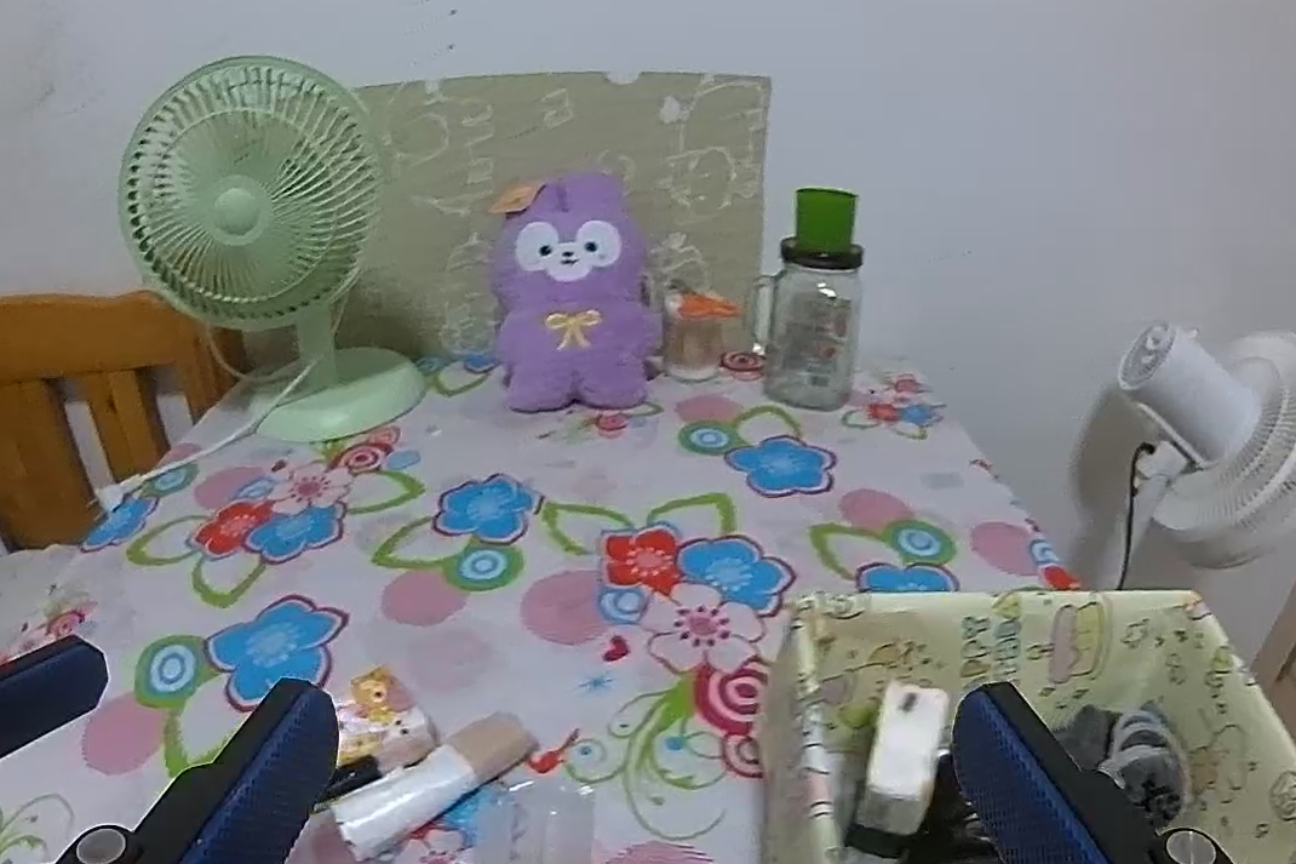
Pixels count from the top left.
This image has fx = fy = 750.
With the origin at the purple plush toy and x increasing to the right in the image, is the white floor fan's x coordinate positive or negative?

positive

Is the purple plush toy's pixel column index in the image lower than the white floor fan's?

yes

